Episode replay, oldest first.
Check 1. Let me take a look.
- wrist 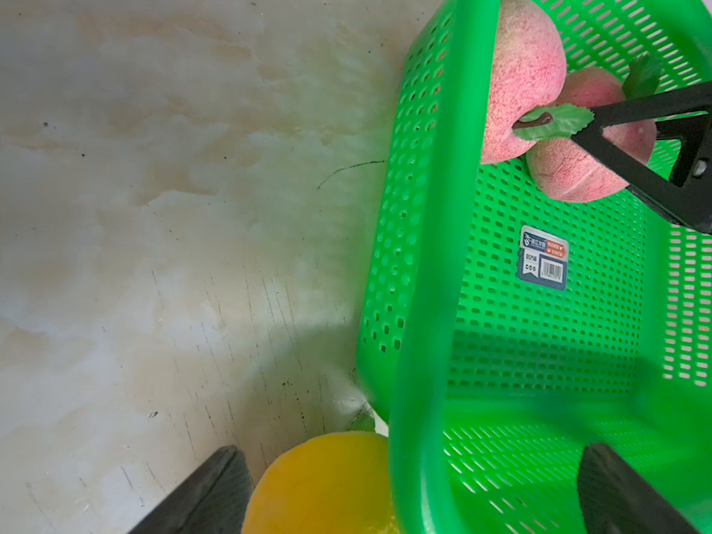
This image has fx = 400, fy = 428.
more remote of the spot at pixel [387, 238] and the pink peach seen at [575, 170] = The pink peach seen at [575, 170].
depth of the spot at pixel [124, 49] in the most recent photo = 15.4 centimeters.
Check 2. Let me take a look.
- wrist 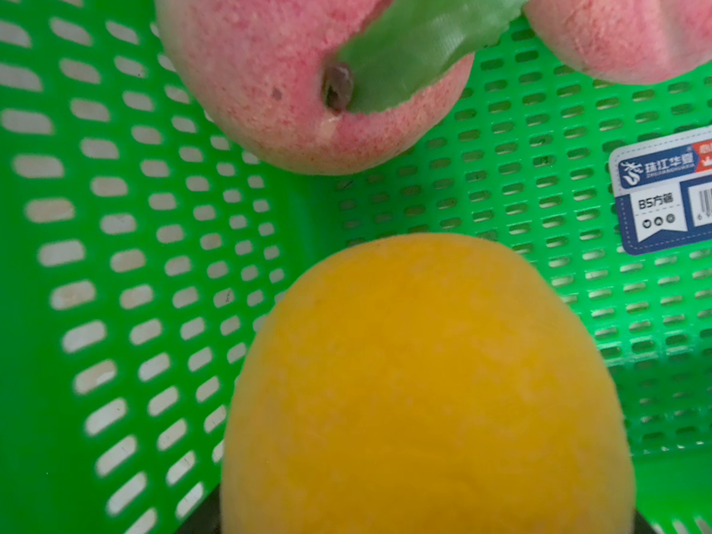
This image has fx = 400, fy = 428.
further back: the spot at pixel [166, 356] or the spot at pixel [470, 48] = The spot at pixel [166, 356].
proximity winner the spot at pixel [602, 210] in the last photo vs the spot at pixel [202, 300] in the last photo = The spot at pixel [202, 300] in the last photo.
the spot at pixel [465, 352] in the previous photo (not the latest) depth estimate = 23.0 centimeters.
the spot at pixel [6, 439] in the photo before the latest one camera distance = 14.3 centimeters.
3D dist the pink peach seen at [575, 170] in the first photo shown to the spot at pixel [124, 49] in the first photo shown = 22.0 centimeters.
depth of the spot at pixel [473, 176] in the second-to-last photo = 11.2 centimeters.
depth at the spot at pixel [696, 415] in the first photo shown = 30.6 centimeters.
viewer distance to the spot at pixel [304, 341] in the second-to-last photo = 18.8 centimeters.
